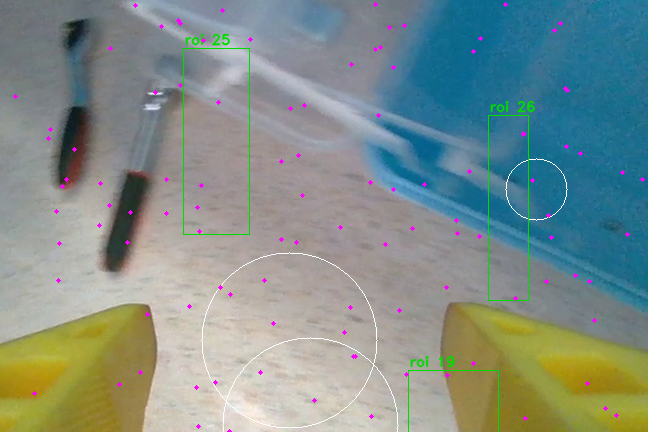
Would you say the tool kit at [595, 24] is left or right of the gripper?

Right

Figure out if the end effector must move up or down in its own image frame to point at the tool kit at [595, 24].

Up

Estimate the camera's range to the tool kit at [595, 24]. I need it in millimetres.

240 millimetres

